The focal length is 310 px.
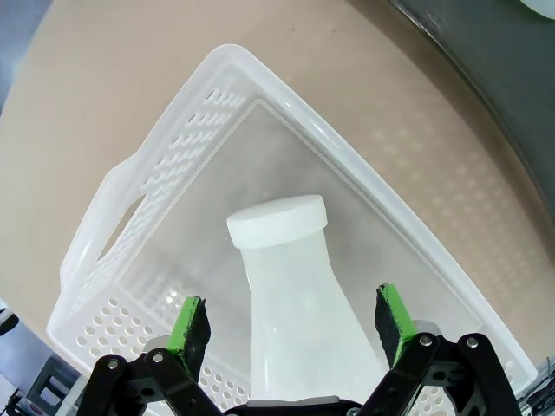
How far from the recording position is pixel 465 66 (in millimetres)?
153

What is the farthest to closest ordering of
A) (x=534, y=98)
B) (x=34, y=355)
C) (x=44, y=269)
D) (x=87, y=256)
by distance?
(x=34, y=355) → (x=44, y=269) → (x=534, y=98) → (x=87, y=256)

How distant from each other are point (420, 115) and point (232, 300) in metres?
0.179

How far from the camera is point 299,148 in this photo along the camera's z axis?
7.18 inches

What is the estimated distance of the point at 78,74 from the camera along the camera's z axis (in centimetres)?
17.0

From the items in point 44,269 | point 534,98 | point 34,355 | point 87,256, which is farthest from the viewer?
point 34,355

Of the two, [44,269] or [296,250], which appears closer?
[296,250]

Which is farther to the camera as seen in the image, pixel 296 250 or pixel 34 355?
pixel 34 355

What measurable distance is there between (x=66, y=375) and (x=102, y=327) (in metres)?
2.182

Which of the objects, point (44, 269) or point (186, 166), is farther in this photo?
point (44, 269)

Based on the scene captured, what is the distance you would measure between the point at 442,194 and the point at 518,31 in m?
0.132

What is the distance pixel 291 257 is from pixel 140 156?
8.3 centimetres

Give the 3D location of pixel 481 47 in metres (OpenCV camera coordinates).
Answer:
(0.129, -0.104, 0.148)

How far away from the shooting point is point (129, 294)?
229mm

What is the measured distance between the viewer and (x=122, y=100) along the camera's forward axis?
177 mm

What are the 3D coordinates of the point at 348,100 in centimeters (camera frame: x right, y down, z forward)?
(4.1, -6.5, 17.1)

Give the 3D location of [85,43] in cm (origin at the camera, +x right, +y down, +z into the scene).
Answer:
(-12.9, -11.4, 16.2)

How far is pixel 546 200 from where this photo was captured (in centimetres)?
17.4

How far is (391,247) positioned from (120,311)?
20.8 centimetres

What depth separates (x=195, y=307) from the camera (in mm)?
128

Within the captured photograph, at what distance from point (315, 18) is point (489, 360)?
0.183 metres

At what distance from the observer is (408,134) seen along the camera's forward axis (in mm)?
175

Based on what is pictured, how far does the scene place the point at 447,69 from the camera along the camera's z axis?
0.518 ft
